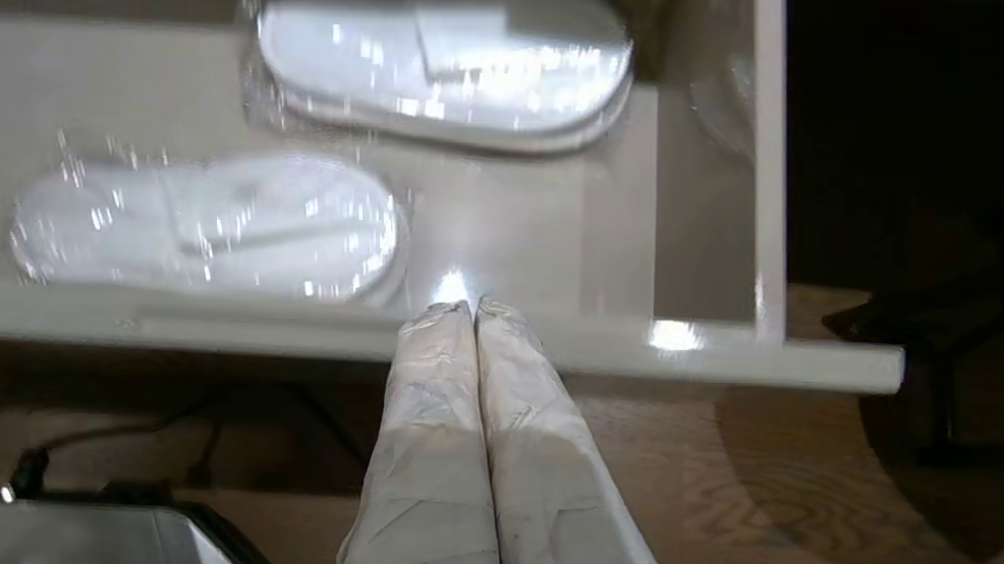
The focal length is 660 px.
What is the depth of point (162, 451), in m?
0.854
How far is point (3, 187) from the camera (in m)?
0.479
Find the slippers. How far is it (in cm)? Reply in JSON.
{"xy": [209, 231], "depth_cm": 43.8}
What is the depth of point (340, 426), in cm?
85.7
